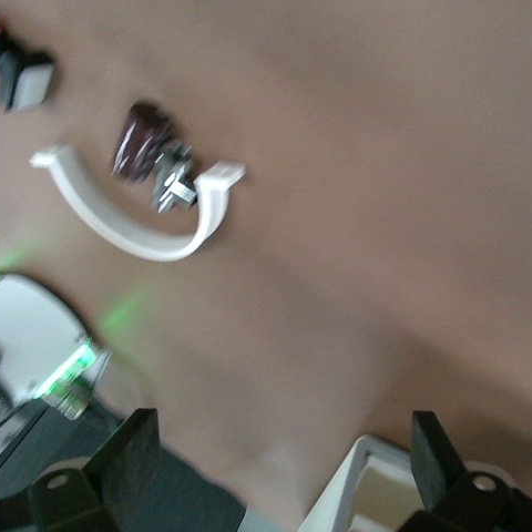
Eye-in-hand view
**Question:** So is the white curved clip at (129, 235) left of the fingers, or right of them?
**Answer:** left

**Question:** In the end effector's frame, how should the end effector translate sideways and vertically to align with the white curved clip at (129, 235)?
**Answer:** 15.9 cm left and 7.4 cm up

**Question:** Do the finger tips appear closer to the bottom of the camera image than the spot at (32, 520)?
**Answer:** no

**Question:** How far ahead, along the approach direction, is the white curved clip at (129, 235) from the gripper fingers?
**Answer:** roughly 24.0 cm

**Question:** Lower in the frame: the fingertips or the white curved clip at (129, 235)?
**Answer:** the fingertips

